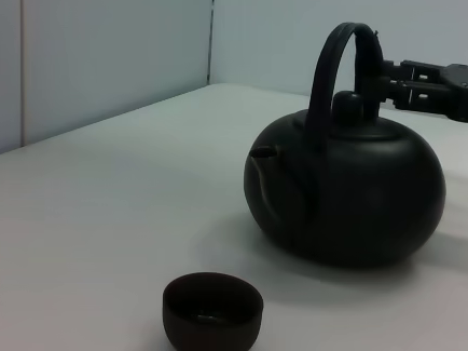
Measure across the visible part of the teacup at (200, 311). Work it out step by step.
Physical span ≈ 4.9 cm
Opposite edges: (163, 311), (262, 311)
Span in the image = 262 − 163 = 99 px
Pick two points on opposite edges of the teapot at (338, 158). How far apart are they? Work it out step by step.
Physical span ≈ 11.6 cm
Opposite edges: (248, 203), (403, 126)
Span in the image = √((403 − 248)² + (203 − 126)²) = 173 px
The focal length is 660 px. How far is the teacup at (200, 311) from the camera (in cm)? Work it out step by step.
Depth = focal length × physical span ÷ span in the image = 660 × 4.9 ÷ 99 = 32.7 cm
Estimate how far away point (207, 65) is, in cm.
98.2
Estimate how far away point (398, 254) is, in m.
0.42
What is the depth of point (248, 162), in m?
0.46
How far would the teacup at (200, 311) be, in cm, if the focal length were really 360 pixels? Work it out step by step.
Depth = focal length × physical span ÷ span in the image = 360 × 4.9 ÷ 99 = 17.8 cm
